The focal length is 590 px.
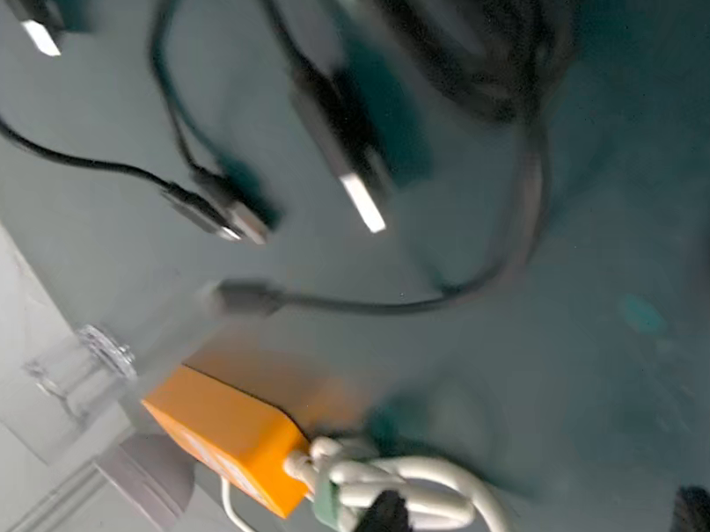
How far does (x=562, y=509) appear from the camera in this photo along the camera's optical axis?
7.64 inches

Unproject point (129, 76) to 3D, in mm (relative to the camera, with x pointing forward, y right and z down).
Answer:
(234, -75, -64)

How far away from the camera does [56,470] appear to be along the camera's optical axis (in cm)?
100.5

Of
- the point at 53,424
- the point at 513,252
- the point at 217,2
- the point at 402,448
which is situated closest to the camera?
the point at 513,252

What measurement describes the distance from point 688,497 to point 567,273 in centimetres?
5.1

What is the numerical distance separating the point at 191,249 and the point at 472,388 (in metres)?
0.17

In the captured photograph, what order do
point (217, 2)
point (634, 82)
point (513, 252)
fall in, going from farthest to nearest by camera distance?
point (217, 2) > point (513, 252) > point (634, 82)

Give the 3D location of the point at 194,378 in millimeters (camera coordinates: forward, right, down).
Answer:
(463, -99, 68)

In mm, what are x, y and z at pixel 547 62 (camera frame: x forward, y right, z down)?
(84, 29, -29)

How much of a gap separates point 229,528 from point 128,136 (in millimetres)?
848

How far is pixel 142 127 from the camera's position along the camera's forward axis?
0.26 m

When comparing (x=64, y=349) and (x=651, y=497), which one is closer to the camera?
(x=651, y=497)

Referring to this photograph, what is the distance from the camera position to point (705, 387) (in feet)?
0.36

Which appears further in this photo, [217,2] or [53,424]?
[53,424]

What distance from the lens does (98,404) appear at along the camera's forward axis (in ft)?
2.17

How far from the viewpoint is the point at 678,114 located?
80 millimetres

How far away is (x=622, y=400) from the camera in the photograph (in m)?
0.14

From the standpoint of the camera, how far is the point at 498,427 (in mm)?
192

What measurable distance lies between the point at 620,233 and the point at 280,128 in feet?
0.35

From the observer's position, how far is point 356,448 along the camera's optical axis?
0.993 feet

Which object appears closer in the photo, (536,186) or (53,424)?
(536,186)

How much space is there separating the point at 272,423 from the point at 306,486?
4.4 cm

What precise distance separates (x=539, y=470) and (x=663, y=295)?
101 mm
